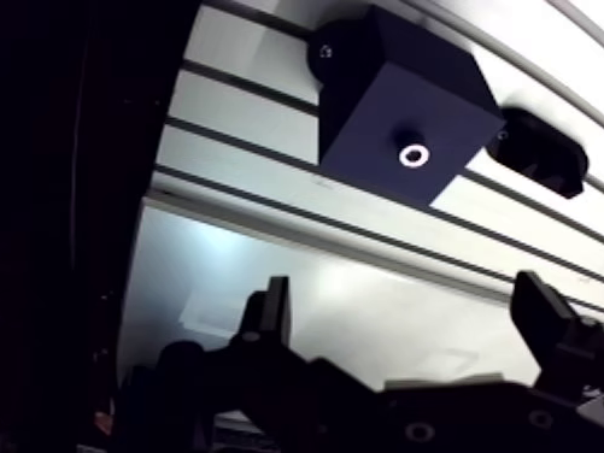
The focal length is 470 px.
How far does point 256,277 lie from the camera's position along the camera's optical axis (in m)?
0.445

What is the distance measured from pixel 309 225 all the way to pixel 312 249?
0.077 feet

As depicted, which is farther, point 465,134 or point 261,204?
point 261,204

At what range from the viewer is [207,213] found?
0.383 metres

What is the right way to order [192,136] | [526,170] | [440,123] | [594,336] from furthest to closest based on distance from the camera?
[192,136]
[526,170]
[440,123]
[594,336]

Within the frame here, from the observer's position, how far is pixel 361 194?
0.369 metres

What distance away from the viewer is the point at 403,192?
26.4cm

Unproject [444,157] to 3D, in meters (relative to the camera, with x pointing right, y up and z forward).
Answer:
(0.077, 0.038, 0.243)

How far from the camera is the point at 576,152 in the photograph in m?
0.309

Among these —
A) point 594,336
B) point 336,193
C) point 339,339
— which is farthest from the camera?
point 339,339

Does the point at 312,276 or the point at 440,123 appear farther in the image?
the point at 312,276

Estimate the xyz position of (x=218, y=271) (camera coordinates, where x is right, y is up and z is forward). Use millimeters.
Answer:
(-80, -43, 438)

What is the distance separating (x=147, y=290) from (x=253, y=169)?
20.9cm

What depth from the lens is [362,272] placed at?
437 millimetres

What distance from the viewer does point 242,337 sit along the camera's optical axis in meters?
0.126

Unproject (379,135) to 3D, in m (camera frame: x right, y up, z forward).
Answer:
(0.039, 0.047, 0.233)

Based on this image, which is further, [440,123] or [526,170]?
[526,170]

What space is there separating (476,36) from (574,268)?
31.2 centimetres

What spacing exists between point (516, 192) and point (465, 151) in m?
0.155

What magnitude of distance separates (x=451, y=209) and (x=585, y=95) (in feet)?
0.488

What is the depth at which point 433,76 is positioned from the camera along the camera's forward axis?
21.2 cm

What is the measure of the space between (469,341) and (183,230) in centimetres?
37.6

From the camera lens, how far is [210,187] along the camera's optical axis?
371 mm
